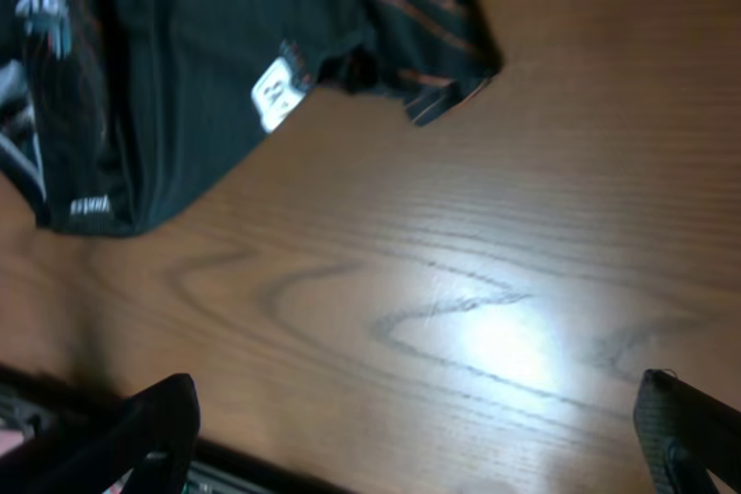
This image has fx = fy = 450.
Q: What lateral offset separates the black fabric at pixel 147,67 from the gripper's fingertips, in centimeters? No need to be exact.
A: Should be 19 cm to the left.
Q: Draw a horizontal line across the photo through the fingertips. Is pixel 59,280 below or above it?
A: In the photo, pixel 59,280 is above the fingertips.
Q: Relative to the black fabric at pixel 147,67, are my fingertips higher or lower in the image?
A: The fingertips are lower in the image.
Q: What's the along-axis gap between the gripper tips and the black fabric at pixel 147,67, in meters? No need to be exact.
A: Roughly 0.26 m ahead of the tips.
